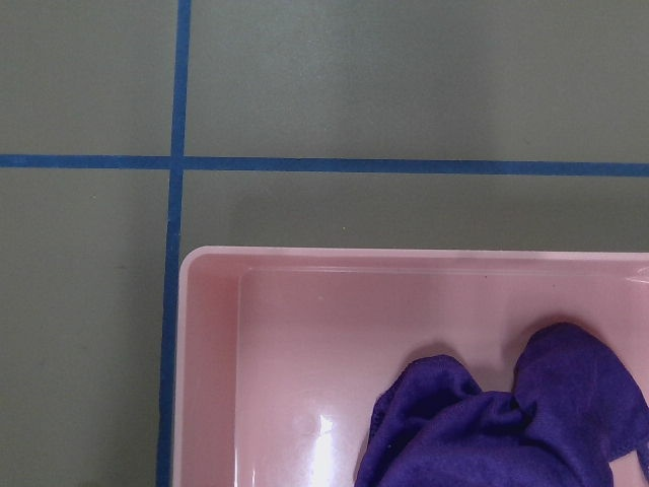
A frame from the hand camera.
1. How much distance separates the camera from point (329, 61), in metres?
Roughly 0.355 m from the viewpoint.
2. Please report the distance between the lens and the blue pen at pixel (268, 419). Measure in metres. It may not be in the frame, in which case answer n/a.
n/a
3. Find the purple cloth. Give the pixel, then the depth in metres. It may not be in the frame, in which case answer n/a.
(506, 425), 0.293 m
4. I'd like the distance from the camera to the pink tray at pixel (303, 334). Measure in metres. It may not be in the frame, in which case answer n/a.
The pink tray at pixel (303, 334) sits about 0.338 m away.
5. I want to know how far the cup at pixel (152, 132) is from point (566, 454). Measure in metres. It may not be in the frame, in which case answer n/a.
n/a
